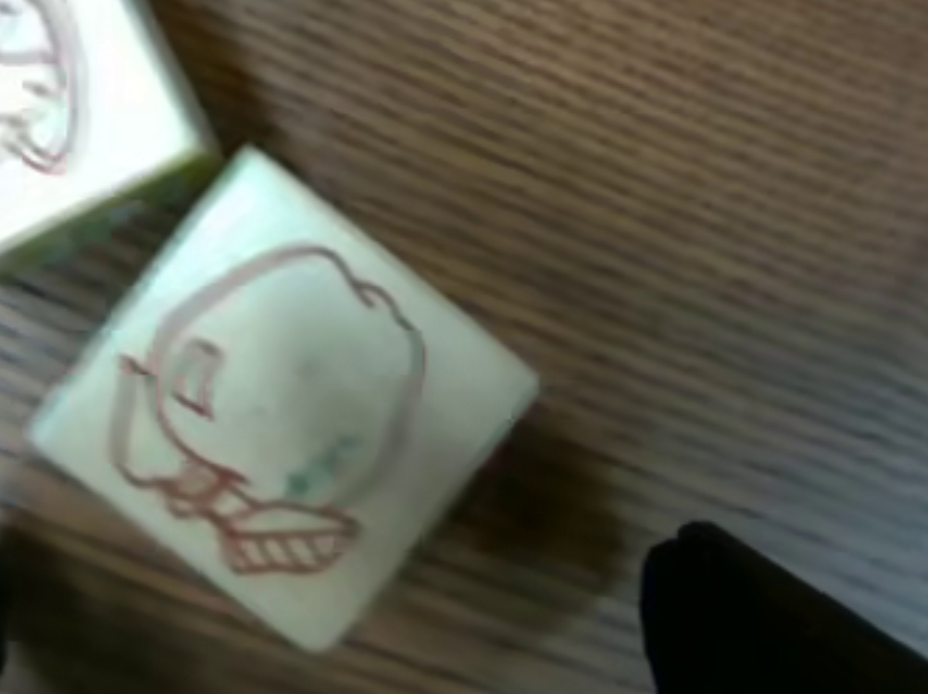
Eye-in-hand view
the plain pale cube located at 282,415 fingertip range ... 3.2 cm
